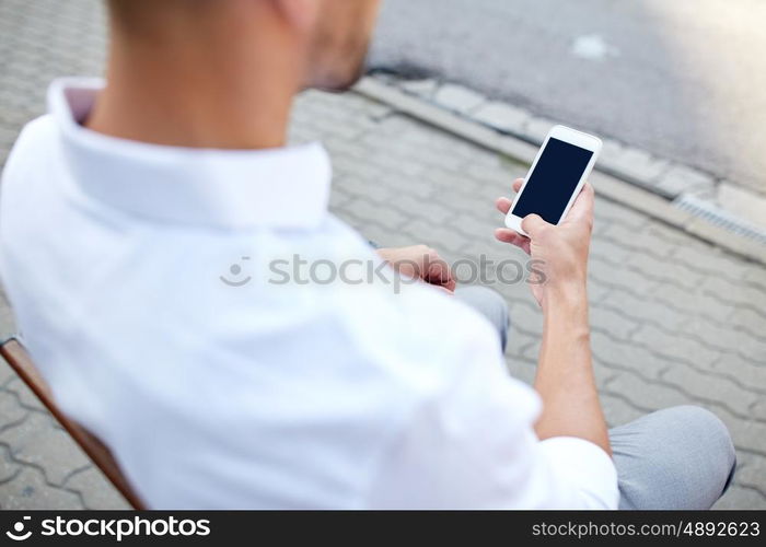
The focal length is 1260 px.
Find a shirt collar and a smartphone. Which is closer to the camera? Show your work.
Shirt collar: pixel (190, 174), depth ≈ 84.9 cm
Smartphone: pixel (555, 176), depth ≈ 141.0 cm
Depths: 84.9 < 141.0
Answer: shirt collar
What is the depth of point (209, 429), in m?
0.858
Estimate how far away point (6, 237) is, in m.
0.953
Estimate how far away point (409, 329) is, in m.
0.869
